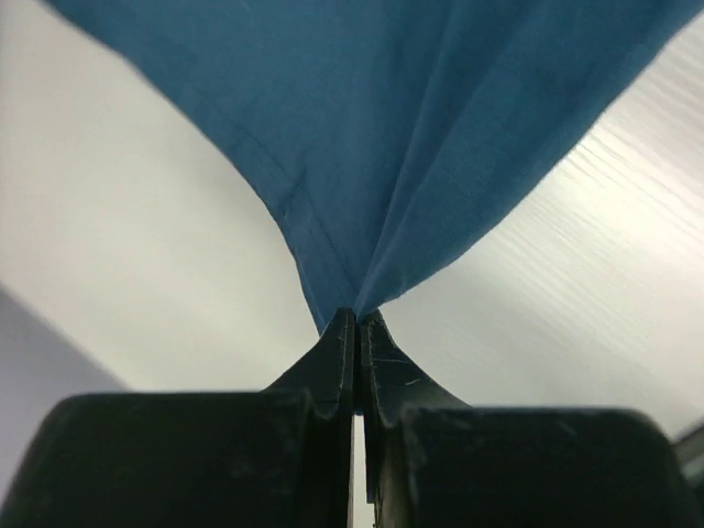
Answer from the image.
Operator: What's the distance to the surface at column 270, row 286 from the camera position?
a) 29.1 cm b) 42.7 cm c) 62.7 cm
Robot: a
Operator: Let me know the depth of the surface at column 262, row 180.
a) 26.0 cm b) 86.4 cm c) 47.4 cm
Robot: a
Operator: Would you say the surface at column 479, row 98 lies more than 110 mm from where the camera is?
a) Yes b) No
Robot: a
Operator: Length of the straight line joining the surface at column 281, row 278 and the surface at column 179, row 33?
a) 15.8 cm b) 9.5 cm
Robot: a
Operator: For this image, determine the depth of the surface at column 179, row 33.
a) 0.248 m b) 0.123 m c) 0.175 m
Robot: a
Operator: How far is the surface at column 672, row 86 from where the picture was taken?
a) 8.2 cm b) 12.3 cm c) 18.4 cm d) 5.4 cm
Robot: c
